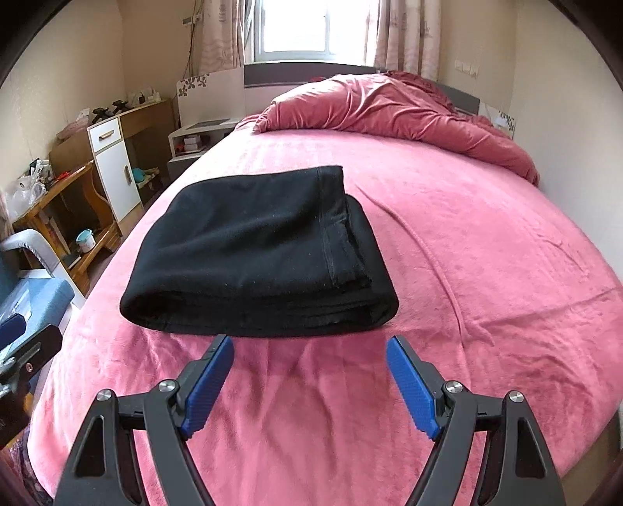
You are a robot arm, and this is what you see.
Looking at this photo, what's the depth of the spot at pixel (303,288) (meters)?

0.191 m

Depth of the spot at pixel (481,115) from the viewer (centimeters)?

125.6 cm

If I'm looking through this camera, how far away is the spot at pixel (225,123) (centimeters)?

131.1 cm

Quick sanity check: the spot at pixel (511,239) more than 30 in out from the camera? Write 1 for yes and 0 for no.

0

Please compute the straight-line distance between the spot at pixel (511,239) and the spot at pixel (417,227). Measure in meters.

0.244 m

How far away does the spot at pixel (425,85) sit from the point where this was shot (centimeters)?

116.3 cm

